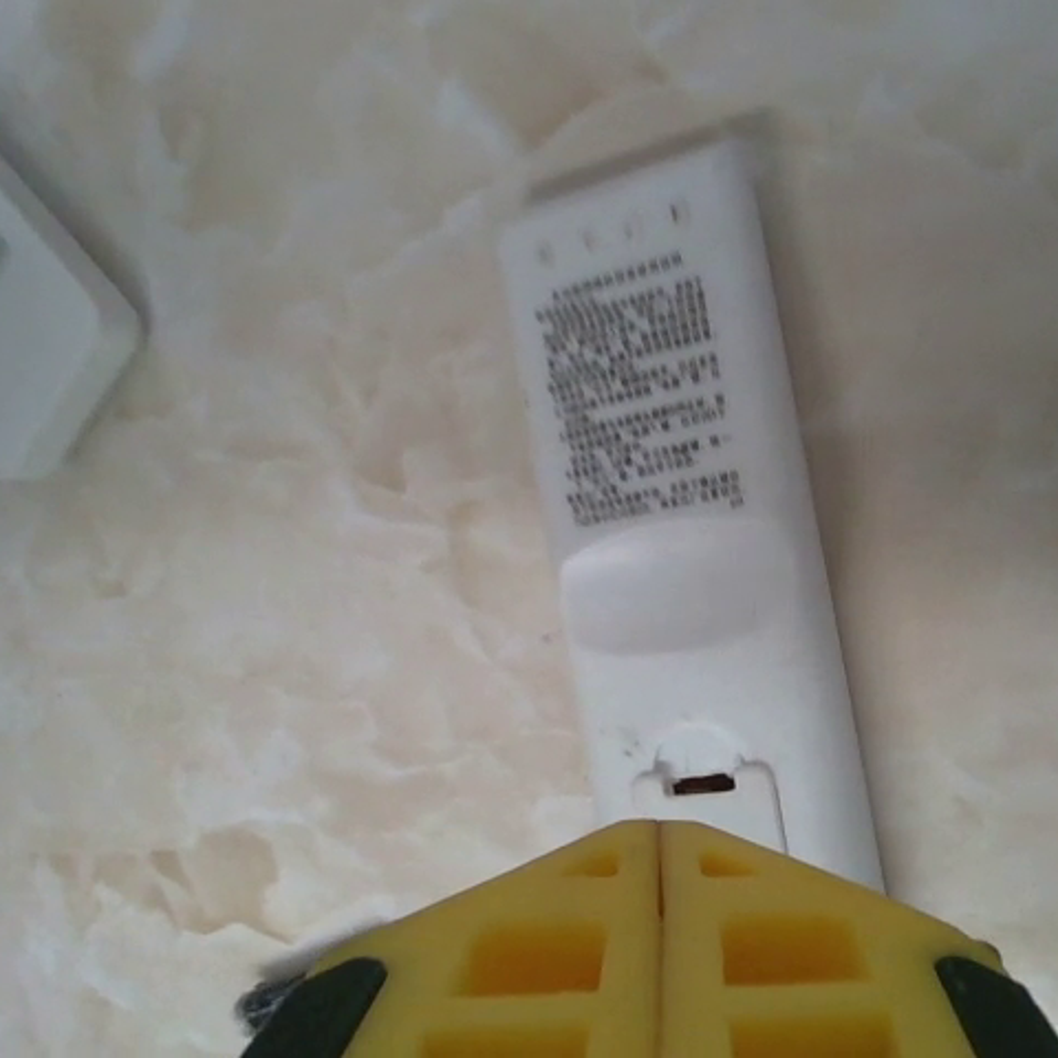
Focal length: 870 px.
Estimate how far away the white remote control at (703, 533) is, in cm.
15.6
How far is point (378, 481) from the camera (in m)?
0.189
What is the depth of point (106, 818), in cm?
22.0
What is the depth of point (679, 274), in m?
0.148
